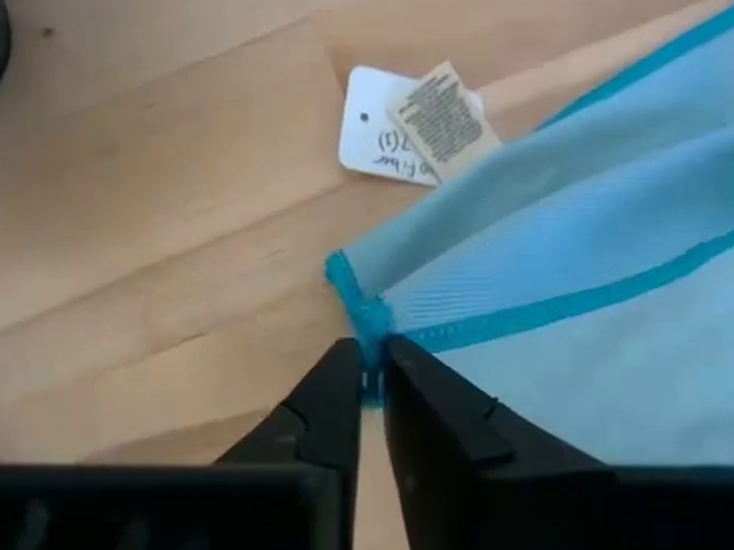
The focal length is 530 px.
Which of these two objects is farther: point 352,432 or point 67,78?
point 67,78

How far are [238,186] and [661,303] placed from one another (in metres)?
0.149

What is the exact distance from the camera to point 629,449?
0.187 m

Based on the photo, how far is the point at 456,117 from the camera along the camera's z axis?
0.182 m

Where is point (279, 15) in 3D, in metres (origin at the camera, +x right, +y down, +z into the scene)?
(-0.031, -0.090, 0.180)

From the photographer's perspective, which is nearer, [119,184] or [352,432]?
[352,432]

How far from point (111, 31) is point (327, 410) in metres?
0.169

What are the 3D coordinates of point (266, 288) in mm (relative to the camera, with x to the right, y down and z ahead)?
(-35, 5, 179)

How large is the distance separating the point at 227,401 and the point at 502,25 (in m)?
0.160

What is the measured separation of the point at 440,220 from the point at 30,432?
157mm

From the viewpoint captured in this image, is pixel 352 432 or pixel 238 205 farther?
pixel 238 205

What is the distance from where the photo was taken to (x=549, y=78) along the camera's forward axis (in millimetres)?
185

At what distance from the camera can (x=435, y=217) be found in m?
0.177

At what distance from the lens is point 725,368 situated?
19.0cm

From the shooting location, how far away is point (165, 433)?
0.176 meters

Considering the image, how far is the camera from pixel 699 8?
0.190 m

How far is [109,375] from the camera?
0.173 m

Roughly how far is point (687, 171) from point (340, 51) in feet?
0.397

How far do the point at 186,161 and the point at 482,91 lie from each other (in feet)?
0.342

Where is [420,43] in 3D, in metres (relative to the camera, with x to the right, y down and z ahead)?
(0.018, -0.079, 0.183)

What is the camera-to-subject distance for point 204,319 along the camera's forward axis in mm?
177
